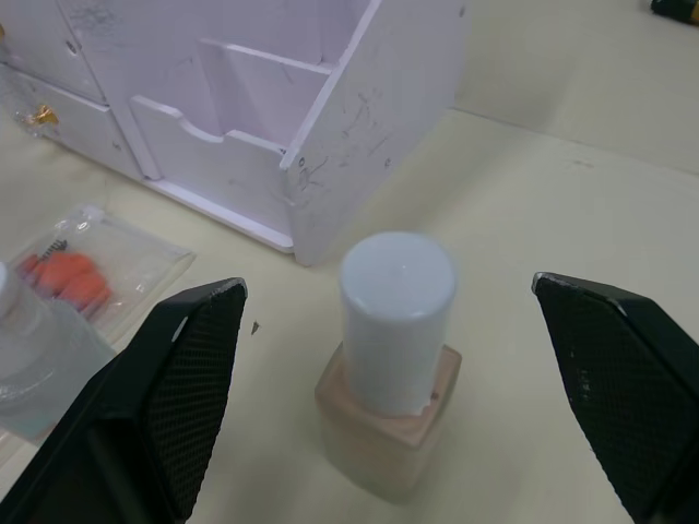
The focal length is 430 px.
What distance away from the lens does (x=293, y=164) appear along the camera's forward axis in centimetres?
17.5

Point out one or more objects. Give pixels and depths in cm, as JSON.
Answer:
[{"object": "beige foundation bottle", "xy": [391, 408], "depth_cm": 11.5}]

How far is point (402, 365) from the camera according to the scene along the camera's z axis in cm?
10.0

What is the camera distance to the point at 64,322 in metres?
0.10

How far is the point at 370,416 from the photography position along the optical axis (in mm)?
119

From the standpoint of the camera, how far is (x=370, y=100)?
208mm

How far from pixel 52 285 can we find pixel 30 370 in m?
0.14

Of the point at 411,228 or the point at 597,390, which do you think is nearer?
the point at 597,390

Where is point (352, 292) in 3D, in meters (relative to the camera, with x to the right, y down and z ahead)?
(0.000, 0.007, 0.092)

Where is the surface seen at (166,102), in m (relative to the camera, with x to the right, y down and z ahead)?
(-0.103, -0.087, 0.239)

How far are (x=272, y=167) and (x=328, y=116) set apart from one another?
0.108 ft

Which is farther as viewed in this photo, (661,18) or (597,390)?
(661,18)

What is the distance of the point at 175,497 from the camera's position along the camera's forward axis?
6.5cm

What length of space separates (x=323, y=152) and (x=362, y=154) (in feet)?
0.13

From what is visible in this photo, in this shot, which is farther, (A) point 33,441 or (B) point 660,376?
(A) point 33,441

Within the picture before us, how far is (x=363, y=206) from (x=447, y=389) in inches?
5.69

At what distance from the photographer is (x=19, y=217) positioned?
254mm

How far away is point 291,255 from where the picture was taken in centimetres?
22.9
